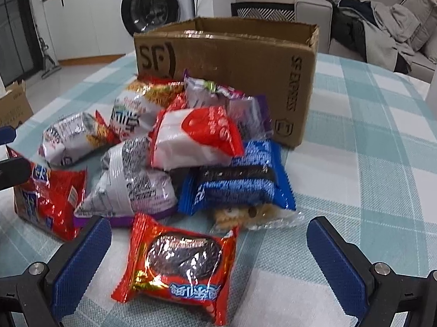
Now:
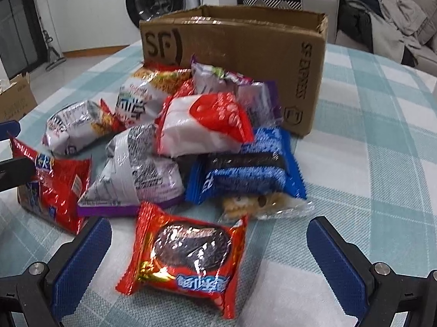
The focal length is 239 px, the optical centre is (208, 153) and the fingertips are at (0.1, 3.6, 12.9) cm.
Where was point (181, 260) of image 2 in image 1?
[174, 270]
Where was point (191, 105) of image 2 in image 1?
[183, 119]
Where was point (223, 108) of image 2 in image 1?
[214, 122]
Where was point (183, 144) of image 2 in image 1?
[175, 157]
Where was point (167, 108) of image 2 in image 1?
[160, 122]
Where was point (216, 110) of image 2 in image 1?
[207, 124]
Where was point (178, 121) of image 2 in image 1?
[170, 135]
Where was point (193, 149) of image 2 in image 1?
[185, 162]
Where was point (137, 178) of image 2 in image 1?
[131, 190]
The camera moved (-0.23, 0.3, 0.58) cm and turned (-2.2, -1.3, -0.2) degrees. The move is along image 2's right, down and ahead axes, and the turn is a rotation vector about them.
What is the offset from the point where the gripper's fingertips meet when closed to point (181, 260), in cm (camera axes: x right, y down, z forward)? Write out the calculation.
In image 1: (174, 270)
Lens distortion: too large to triangulate
Estimated depth ≈ 12.6 cm
Right of the camera ≈ -1.6 cm
Down from the camera ≈ 6.2 cm
Offset = (right, down, depth) - fingertips = (-1.6, 6.2, 12.6) - (0.1, 3.6, 12.9) = (-1.7, 2.6, -0.3) cm
Would closing now pinch that exact spot? no
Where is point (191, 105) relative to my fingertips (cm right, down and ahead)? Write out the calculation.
In image 1: (183, 119)
Lens distortion: small
Corrected for the turn = (183, 119) rotated by (2.2, 1.3, 0.2) degrees = (188, 110)
Disparity in y = 110 - 105 = 5 px, too small to triangulate
Estimated depth ≈ 17.3 cm
Right of the camera = (x - centre x) * depth / focal length = (191 - 208) * 17.3 / 239 = -1.2 cm
Down from the camera = (y - centre y) * depth / focal length = (105 - 153) * 17.3 / 239 = -3.5 cm
Offset = (right, down, depth) - fingertips = (-1.2, -3.5, 17.3) - (0.1, 3.6, 12.9) = (-1.3, -7.1, 4.4) cm
Would closing now pinch that exact spot? no
